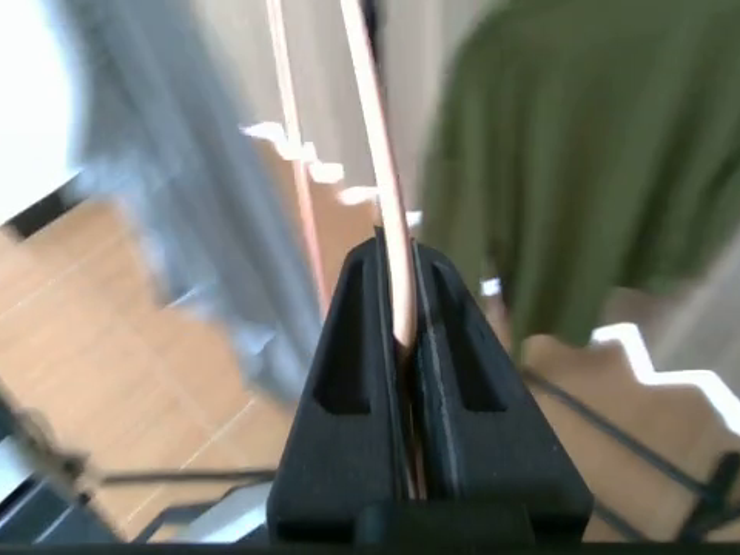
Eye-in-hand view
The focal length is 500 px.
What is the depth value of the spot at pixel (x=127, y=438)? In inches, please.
Roughly 49.0 inches.
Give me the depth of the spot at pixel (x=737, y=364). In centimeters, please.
It's roughly 106.8 centimeters from the lens.
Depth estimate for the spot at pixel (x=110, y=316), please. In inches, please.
Looks like 58.6 inches.
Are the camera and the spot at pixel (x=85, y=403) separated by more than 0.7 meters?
yes
